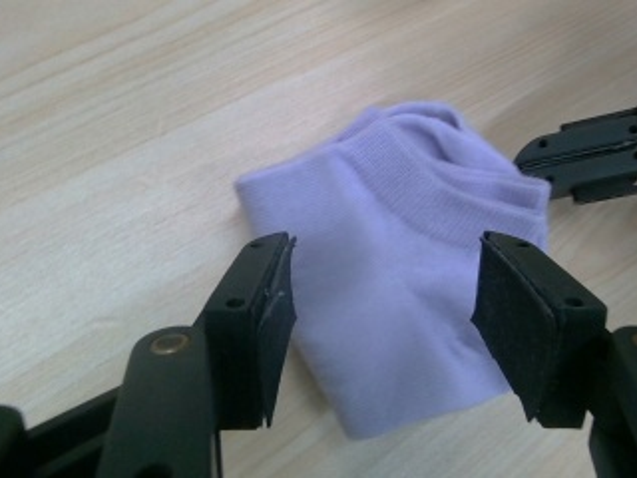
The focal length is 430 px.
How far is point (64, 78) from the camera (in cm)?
13.5
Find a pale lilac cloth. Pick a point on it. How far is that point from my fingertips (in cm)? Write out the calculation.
Where the fingertips would meet: at (381, 268), depth ≈ 11.4 cm
Pale lilac cloth: at (387, 200), depth ≈ 14.2 cm
Ahead = object depth - fingertip depth = 14.2 - 11.4 = 2.8 cm
Right of the fingertips ≈ 0.4 cm
Down from the fingertips ≈ -2.0 cm
Distance = √(ahead² + right² + down²) = √(2.8² + 0.4² + (-2.0)²) = 3.5 cm
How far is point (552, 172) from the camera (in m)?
0.15
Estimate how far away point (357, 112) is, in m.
0.16
